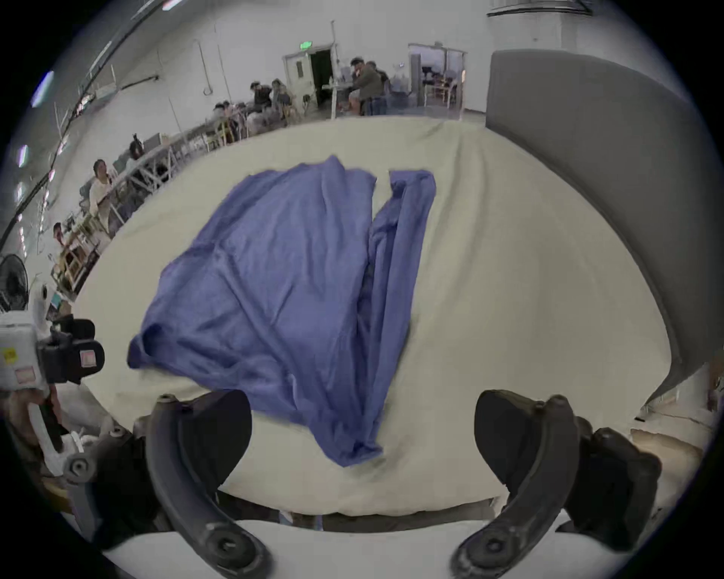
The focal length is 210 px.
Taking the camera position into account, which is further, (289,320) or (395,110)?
(395,110)

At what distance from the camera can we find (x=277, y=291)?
246 mm

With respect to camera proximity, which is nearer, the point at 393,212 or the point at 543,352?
the point at 543,352

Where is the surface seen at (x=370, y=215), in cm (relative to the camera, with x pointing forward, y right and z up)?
(31.6, 1.3, 11.4)

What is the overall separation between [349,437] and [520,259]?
30.7 cm

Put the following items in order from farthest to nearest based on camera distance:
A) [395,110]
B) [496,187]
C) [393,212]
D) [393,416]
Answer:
[395,110] → [496,187] → [393,212] → [393,416]

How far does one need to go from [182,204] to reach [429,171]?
749 millimetres

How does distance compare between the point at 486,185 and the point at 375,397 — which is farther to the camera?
the point at 486,185

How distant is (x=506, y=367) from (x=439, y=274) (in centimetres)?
13.1

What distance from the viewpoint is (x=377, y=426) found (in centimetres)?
16.0

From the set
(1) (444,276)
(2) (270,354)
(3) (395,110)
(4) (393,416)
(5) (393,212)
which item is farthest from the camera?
(3) (395,110)

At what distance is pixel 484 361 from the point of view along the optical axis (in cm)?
18.1

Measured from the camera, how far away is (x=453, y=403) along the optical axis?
6.45 inches

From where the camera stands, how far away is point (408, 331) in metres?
0.208

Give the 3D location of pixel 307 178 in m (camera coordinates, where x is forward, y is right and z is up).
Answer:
(0.415, -0.117, 0.240)

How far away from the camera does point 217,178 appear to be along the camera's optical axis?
579mm

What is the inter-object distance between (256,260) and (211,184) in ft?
1.816

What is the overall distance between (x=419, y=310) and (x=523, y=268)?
171mm

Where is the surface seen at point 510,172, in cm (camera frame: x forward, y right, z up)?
(43.3, 40.1, 31.8)

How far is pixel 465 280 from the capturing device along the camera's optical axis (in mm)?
237

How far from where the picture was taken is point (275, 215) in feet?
1.140

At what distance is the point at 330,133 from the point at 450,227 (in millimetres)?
756

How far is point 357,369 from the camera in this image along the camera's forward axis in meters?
0.191
